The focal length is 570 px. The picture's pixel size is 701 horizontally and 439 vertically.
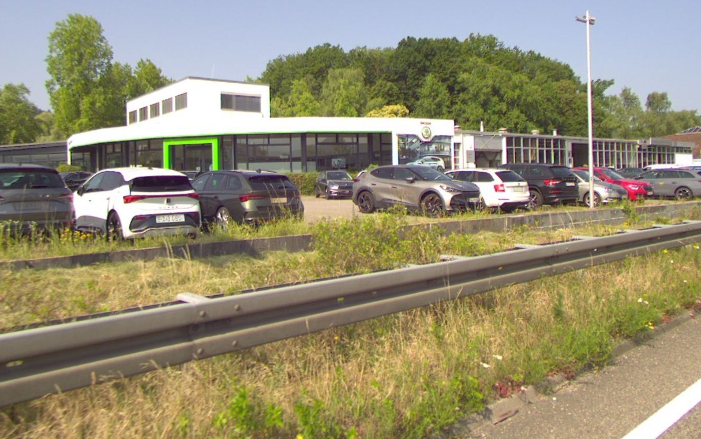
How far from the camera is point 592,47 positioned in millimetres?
18875

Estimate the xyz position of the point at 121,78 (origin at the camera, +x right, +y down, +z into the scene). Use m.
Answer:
(-28.65, -16.89, 68.07)

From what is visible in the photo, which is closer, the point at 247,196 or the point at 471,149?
the point at 247,196

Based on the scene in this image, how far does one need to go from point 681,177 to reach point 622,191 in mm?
6958

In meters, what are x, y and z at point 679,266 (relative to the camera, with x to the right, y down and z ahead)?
(3.99, 0.53, 7.53)

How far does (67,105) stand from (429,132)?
44.2m

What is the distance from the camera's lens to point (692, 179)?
27.5 m

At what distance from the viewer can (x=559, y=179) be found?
2068cm

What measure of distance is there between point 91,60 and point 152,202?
61118 millimetres

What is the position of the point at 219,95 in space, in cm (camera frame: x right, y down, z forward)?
(-1265, -1151, 5363)

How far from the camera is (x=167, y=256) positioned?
9165 millimetres

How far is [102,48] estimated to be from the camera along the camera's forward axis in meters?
65.5

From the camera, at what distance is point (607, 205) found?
19.5 meters

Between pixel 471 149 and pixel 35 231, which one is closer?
pixel 35 231

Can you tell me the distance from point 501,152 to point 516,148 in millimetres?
5342

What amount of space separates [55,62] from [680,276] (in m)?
68.0

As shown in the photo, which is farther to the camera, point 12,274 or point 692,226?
point 692,226

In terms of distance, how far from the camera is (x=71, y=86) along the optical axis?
6314 cm

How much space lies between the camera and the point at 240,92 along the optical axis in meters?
55.1

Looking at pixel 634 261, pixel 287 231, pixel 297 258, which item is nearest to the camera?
pixel 634 261

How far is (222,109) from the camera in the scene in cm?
5384

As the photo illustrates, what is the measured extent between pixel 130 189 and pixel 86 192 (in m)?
2.15

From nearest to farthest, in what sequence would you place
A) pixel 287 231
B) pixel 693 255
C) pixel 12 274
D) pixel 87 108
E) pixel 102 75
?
pixel 12 274 < pixel 693 255 < pixel 287 231 < pixel 87 108 < pixel 102 75
